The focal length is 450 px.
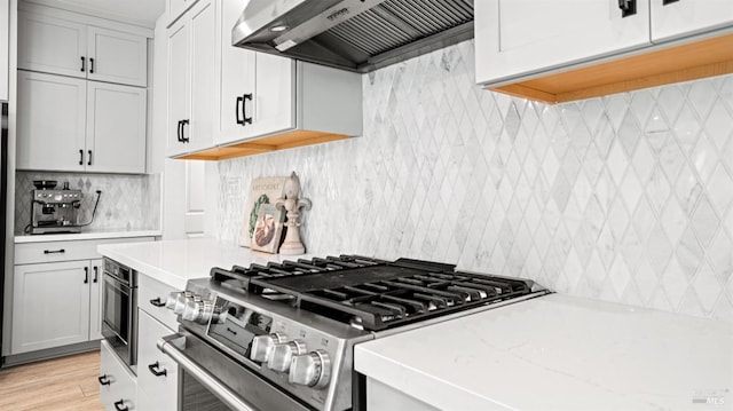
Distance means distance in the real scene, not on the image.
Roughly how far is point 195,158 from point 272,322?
2.13 meters

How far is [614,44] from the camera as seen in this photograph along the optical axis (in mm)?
805

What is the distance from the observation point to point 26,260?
3.20 meters

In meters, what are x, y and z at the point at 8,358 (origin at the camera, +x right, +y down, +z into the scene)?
(-2.50, 1.07, 3.18)

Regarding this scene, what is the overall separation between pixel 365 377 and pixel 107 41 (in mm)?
4015

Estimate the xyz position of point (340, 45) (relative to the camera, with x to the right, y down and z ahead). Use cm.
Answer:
(-10, -60, 170)

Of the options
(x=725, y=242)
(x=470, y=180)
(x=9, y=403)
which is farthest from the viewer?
(x=9, y=403)

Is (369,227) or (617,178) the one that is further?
(369,227)

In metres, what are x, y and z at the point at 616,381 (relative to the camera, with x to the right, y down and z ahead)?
(0.35, 0.25, 0.64)

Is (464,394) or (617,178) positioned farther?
(617,178)

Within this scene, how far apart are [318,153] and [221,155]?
90 centimetres

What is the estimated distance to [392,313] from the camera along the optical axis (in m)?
0.90

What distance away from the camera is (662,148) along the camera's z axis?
1.06 meters

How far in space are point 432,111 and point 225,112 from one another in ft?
3.45

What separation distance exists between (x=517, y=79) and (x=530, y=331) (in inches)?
20.5

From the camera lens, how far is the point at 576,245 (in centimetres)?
121

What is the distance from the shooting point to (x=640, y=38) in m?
0.78

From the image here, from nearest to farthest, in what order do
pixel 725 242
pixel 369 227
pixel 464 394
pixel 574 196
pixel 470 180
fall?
pixel 464 394 → pixel 725 242 → pixel 574 196 → pixel 470 180 → pixel 369 227

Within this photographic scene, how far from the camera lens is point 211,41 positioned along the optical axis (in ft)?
7.54

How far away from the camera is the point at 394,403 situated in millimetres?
746

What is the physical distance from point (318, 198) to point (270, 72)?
0.59 m

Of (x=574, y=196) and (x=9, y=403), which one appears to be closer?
(x=574, y=196)

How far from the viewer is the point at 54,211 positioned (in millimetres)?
3594
